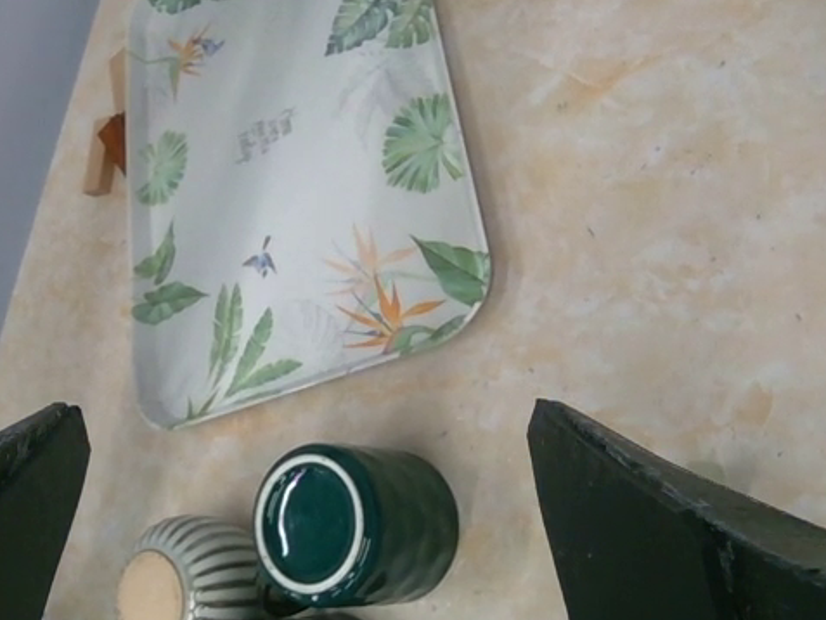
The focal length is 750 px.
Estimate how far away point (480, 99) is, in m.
0.487
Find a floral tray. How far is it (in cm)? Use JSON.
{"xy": [312, 246], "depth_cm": 53.4}
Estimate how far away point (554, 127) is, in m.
0.451
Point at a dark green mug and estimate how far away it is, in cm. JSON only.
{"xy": [354, 504], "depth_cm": 37.0}
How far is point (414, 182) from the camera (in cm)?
49.5
